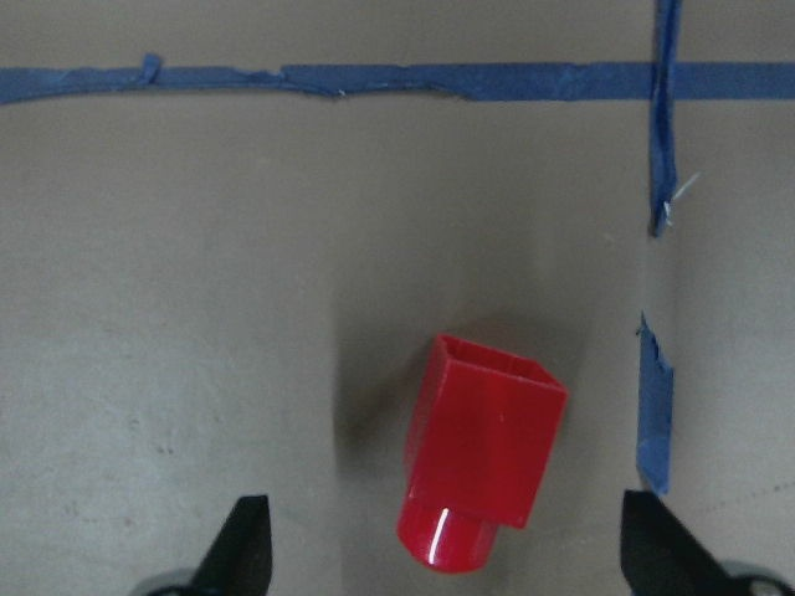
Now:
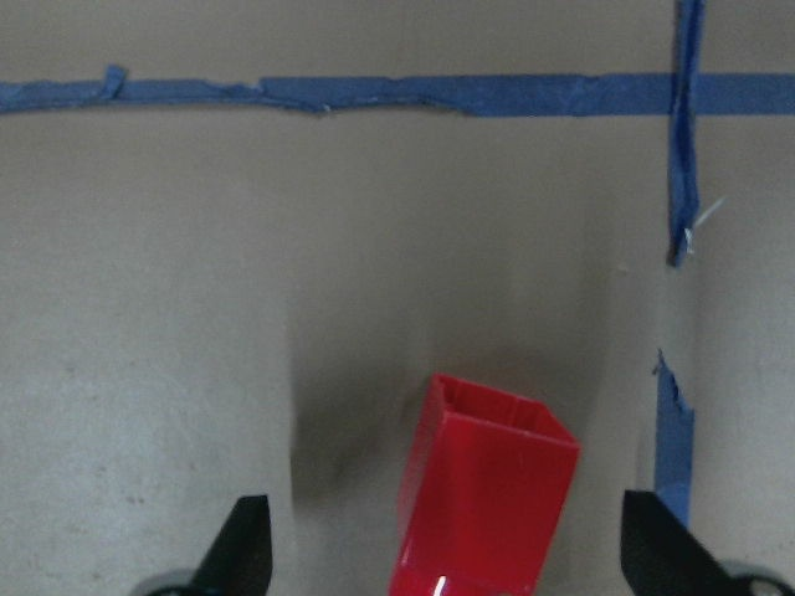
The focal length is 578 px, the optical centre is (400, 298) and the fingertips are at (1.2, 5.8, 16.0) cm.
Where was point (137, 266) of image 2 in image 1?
[169, 235]
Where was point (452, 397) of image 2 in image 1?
[454, 351]
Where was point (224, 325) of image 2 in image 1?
[247, 289]
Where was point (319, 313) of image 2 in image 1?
[334, 278]
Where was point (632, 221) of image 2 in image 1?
[617, 195]
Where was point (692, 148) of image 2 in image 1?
[670, 129]
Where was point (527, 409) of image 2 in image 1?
[522, 365]
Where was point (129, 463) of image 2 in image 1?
[160, 416]
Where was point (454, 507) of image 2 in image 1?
[456, 446]
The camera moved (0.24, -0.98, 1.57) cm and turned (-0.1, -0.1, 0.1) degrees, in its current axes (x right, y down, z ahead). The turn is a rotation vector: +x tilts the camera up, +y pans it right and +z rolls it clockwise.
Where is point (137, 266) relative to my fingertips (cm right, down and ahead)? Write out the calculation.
Match in image 1: (169, 235)
Lens distortion: small
With the camera's turn undone = (169, 235) rotated by (0.1, 0.1, -0.1) degrees = (170, 234)
Shift in x = 170 - 137 = 33 px
Pixels from centre = 170 - 400 = -230 px
Depth = (focal length · move right - pixels from centre · move ahead) / shift = (578 · 0.24 - (-230) · 1.57) / 33 = (138.72 - (-361.1)) / 33 = 499.82 / 33 = 15.1 cm
Right of the camera = (x - centre x) · depth / focal length = (137 - 400) · 15.1 / 578 = -6.9 cm
Down from the camera = (y - centre y) · depth / focal length = (266 - 298) · 15.1 / 578 = -0.8 cm
Offset = (right, down, depth) - fingertips = (-6.9, -0.8, 15.1) - (1.2, 5.8, 16.0) = (-8.1, -6.6, -0.9) cm
If I closed now, would that point be between the fingertips? no
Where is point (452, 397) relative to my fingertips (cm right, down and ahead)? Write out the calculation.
Match in image 1: (454, 351)
Lens distortion: small
With the camera's turn undone = (454, 351) rotated by (0.1, 0.1, -0.1) degrees = (455, 350)
Shift in y = 350 - 397 = -47 px
Pixels from centre = 350 - 298 = 52 px
Depth = (focal length · move down - pixels from centre · move ahead) / shift = (578 · (-0.98) - 52 · 1.57) / (-47) = (-566.44 - 81.64) / (-47) = -648.08 / (-47) = 13.8 cm
Right of the camera = (x - centre x) · depth / focal length = (452 - 400) · 13.8 / 578 = 1.2 cm
Down from the camera = (y - centre y) · depth / focal length = (397 - 298) · 13.8 / 578 = 2.4 cm
Offset = (right, down, depth) - fingertips = (1.2, 2.4, 13.8) - (1.2, 5.8, 16.0) = (0.0, -3.4, -2.2) cm
If I closed now, would that point be between the fingertips? no
